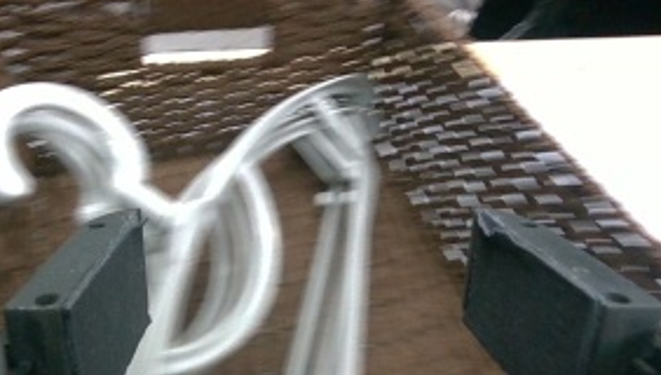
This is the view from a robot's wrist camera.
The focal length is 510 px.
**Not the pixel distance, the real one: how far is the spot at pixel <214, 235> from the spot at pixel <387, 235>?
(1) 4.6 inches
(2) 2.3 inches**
1

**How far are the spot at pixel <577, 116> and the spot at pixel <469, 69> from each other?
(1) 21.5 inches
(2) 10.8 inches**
2

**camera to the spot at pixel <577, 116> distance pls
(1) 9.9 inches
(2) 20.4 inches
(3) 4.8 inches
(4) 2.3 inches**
2

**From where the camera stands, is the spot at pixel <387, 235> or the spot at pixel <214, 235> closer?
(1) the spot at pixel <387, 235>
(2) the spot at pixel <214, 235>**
2

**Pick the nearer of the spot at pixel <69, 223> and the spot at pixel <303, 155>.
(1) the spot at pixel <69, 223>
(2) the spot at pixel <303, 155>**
1

